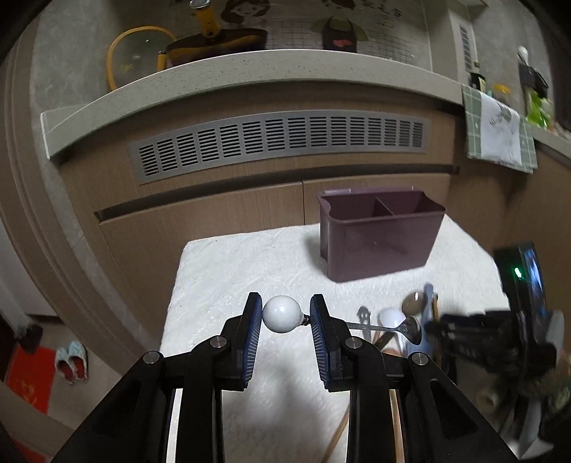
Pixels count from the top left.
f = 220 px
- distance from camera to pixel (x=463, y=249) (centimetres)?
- 33.5cm
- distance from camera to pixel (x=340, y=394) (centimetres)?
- 17.6cm
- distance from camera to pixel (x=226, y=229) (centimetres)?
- 42.4cm
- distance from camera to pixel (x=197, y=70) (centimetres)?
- 24.9cm
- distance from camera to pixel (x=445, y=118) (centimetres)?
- 36.4cm
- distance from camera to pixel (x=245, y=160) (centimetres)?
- 36.1cm
